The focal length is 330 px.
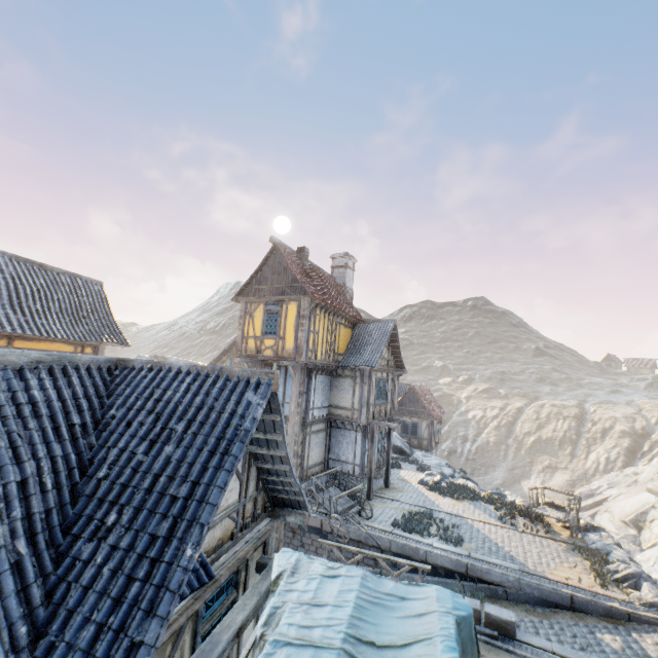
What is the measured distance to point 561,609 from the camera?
10.8 m

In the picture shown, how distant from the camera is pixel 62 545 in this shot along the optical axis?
12.0ft

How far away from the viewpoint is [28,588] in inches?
127

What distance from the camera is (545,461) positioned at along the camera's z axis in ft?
160

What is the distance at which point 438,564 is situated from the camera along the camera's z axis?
12477 mm

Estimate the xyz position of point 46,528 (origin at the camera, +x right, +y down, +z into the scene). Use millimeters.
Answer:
(-3158, 2238, 3682)

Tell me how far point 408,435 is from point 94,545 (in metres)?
31.4

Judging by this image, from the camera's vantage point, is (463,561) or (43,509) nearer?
(43,509)

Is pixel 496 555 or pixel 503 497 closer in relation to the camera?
pixel 496 555

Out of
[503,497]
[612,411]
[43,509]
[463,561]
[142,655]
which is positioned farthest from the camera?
[612,411]

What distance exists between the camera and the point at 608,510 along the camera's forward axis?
35750mm

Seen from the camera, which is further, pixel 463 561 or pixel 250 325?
pixel 250 325

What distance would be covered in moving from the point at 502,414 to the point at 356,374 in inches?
2189

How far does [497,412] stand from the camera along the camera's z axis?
208 feet

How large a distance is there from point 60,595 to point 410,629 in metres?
4.35

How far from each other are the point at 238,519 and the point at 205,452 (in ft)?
7.64

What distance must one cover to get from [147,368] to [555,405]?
240 feet

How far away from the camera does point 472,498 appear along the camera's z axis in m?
18.7

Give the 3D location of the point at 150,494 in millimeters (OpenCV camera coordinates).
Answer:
(-2166, 2003, 3994)

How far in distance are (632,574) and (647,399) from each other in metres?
73.9

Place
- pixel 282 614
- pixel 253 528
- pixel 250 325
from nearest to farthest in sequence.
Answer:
pixel 282 614 → pixel 253 528 → pixel 250 325

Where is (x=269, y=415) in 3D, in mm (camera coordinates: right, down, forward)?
(-985, 1447, 5480)

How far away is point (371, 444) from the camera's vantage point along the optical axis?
58.5 ft
